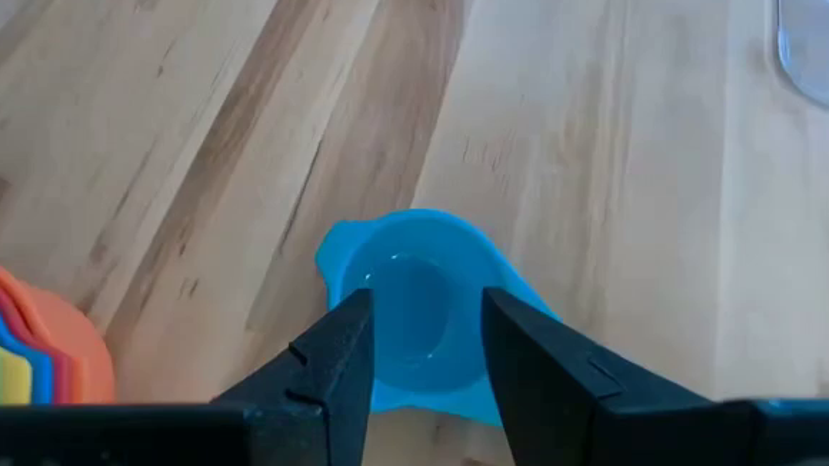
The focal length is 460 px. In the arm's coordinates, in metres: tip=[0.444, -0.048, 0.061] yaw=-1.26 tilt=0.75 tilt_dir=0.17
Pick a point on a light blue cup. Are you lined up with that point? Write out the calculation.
Light blue cup: at (416, 275)
Going straight down, the gripper lands at: (396, 342)
Gap right in the picture ≈ 0.008 m
Gap up in the picture ≈ 0.024 m
Picture right, in the arm's axes = (cos(yaw), sin(yaw)) = (cos(-1.26), sin(-1.26)) = (0.306, -0.952)
Picture up, in the arm's axes = (-sin(yaw), cos(yaw)) = (0.952, 0.306)
Move = gap right × picture right + gap up × picture up = 0.008 × (0.306, -0.952) + 0.024 × (0.952, 0.306) = (0.025, 0.000) m
Target = tip + move = (0.444, -0.048) + (0.025, 0.000) = (0.469, -0.048) m
Length of the move = √(0.025² + 0.000²) = 0.025 m
Lined up (within 0.02 m)? 0.025 ≥ 0.02, so no
